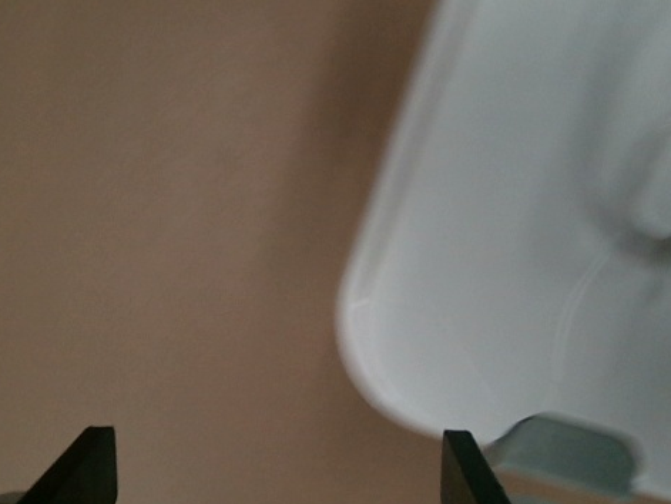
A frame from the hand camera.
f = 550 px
(1) Where along the depth axis is the grey clip at pixel (576, 449), counting from the camera? I need it in inches. Reply in plain English.
Solution: 9.8 inches, roughly.
(2) Report the point-to-point distance between pixel (651, 111) and the grey clip at pixel (576, 449). I need it in inches. Reply in plain English.
Solution: ~5.7 inches
(3) Give the depth of pixel (80, 383) relative to the camera. I need it in inches. Reply in plain English.
Solution: Looks like 10.9 inches.
(4) Could you check if pixel (654, 477) is closer to the camera than 14 inches?
Solution: yes
(5) How far does the camera sit from pixel (482, 378)? I need it in inches. Reply in plain English.
Solution: The camera is 9.5 inches from pixel (482, 378).
(6) what depth is pixel (607, 436) at
I need it in inches. Reply in plain English.
Solution: I'd estimate 9.9 inches.
(7) Camera distance of pixel (651, 111)? I need it in inches. Reply in plain English.
Solution: Somewhere near 8.3 inches.
